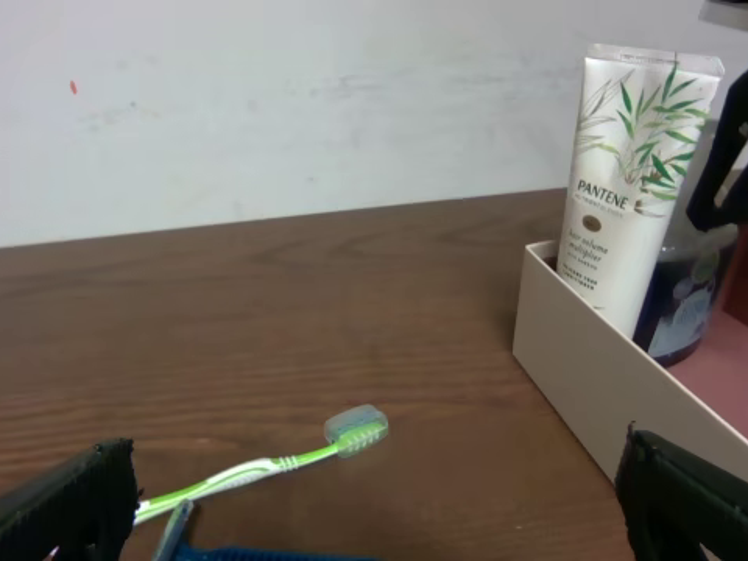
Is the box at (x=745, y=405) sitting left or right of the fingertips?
right
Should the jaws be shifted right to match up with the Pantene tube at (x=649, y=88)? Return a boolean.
true
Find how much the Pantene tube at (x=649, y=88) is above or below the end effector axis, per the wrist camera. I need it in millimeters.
up: 50 millimeters
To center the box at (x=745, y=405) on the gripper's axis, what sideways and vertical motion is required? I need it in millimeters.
right: 246 millimeters and down: 143 millimeters
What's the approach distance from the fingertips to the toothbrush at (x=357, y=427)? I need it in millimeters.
about 174 millimeters
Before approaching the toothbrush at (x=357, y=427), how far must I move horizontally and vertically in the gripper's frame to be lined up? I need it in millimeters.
left: 6 millimeters and down: 150 millimeters
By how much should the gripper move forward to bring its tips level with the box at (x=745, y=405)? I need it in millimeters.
about 187 millimeters
